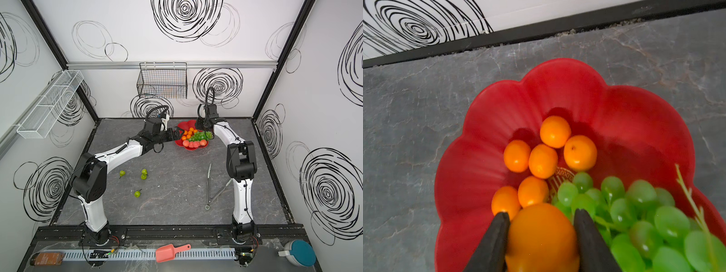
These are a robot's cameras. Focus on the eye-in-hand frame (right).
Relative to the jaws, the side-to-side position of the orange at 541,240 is 0.1 centimetres right.
